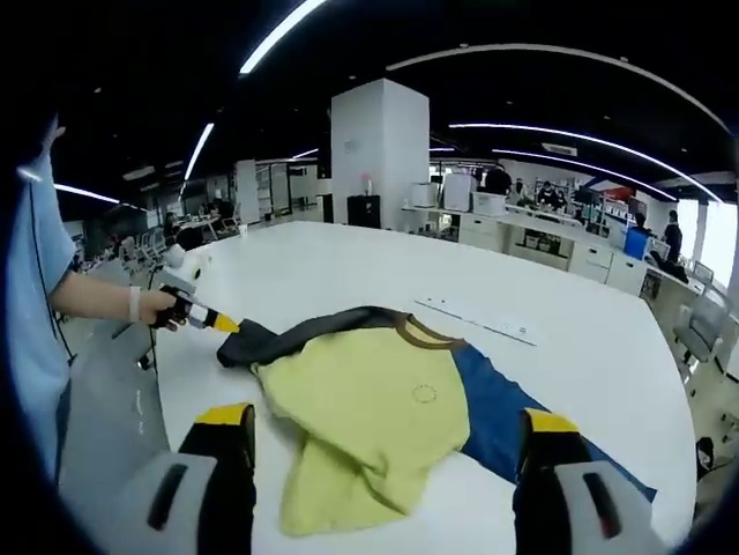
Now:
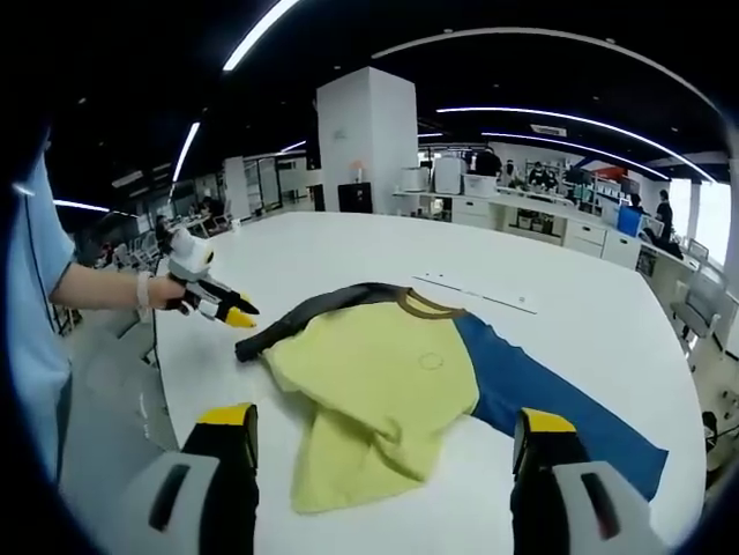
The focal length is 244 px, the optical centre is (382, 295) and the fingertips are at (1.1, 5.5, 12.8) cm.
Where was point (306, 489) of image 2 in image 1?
[293, 513]
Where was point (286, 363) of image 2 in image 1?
[279, 388]
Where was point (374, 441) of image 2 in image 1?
[362, 473]
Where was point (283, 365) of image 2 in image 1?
[276, 390]
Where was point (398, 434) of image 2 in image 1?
[386, 468]
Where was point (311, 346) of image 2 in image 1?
[305, 370]
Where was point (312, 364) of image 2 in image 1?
[305, 391]
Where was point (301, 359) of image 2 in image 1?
[295, 384]
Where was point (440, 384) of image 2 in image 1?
[432, 418]
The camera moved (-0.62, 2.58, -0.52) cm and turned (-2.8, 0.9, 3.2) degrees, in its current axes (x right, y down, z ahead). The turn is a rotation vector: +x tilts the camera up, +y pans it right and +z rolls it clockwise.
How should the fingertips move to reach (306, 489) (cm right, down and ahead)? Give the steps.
In image 1: (293, 513)
Lens distortion: too large to triangulate
Depth ≈ 16.9 cm
Right of the camera ≈ -7.2 cm
Down from the camera ≈ 18.4 cm
From the fingertips = (right, down, depth) − fingertips = (-7.2, 18.4, 16.9) − (1.1, 5.5, 12.8) = (-8.3, 12.9, 4.1) cm
Would closing now pinch that exact spot? no
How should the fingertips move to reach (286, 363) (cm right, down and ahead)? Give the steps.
In image 1: (279, 388)
Lens distortion: too large to triangulate
Depth ≈ 26.6 cm
Right of the camera ≈ -11.3 cm
Down from the camera ≈ 8.0 cm
From the fingertips = (right, down, depth) − fingertips = (-11.3, 8.0, 26.6) − (1.1, 5.5, 12.8) = (-12.4, 2.5, 13.8) cm
Would closing now pinch that exact spot? no
